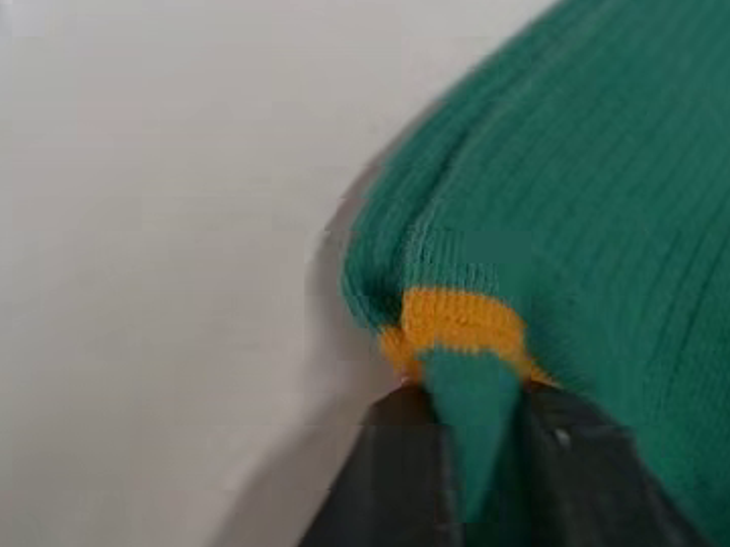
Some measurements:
What's the depth of the spot at (410,233) in this frame?
4.0 in
For this image, is the camera closer to the spot at (572,418) or not, when compared with the spot at (368,262)? Write 1 for yes and 0 for no.
1
How far away from the viewer does the spot at (88,225) sit?
4.3 in
Not the pixel distance, the real one: how far is the spot at (572,418) from the spot at (611,347)?
1.3 in
Distance of the spot at (71,513) from the lens?
3.7 in
Depth to the spot at (114,347), please.
4.0 in
what is distance of the spot at (611,347) to the camera
4.2 in
